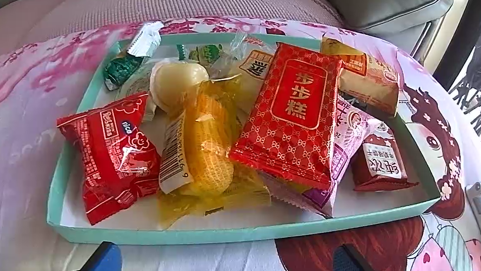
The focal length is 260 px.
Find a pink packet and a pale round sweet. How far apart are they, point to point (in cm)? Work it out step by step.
Pink packet: pixel (349, 142), depth ≈ 15.7 cm
Pale round sweet: pixel (174, 79), depth ≈ 19.2 cm
Offset across the image ≈ 13.5 cm
Depth offset = 19.2 - 15.7 = 3.5 cm
Total distance = sqrt(offset across the image^2 + depth offset^2) = sqrt(13.5^2 + 3.5^2) = 13.9 cm
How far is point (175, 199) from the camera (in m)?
0.161
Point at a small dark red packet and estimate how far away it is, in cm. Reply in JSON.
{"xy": [380, 167], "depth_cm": 16.9}
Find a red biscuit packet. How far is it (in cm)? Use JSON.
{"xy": [114, 158], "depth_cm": 14.9}
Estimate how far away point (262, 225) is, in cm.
16.8
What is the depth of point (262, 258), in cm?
15.4
